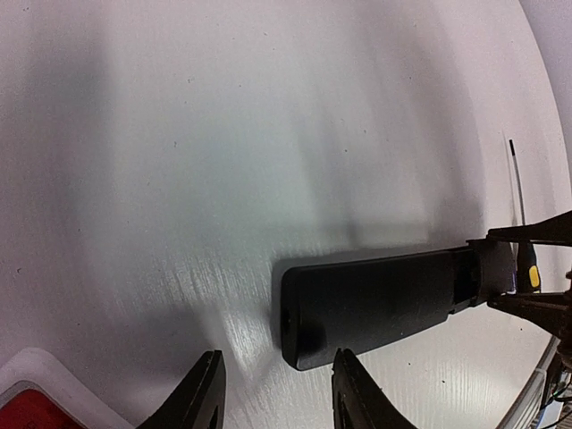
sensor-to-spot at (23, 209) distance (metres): 0.071
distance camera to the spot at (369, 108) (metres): 0.133
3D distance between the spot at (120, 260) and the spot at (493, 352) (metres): 0.275
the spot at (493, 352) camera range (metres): 0.192
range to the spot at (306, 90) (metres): 0.118
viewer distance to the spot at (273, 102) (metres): 0.111
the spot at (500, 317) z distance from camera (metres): 0.195
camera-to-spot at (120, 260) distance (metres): 0.085
